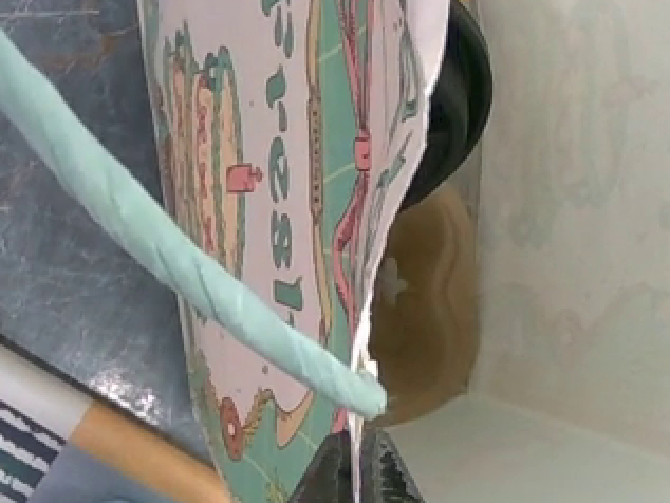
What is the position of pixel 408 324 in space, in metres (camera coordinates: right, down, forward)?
(0.030, 0.030, 0.332)

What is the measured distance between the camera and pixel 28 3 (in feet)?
1.166

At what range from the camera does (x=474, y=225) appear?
0.335m

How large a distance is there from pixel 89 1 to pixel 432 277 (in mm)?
183

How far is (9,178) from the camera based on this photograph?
0.355 metres

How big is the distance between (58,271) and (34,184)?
37 mm

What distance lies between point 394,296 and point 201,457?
11.7cm

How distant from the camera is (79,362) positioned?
14.17 inches

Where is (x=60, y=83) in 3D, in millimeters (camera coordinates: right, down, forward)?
(-114, -69, 357)

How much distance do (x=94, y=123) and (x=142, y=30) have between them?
46 millimetres

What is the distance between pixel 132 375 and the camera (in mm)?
363

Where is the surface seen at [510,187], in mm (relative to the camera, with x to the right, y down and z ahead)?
(67, -24, 319)

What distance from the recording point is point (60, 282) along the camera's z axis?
358 mm

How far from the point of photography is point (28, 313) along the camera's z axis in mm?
356

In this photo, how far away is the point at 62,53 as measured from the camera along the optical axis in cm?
35.7

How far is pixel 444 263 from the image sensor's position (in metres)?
0.330

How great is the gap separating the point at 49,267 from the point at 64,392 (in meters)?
0.053
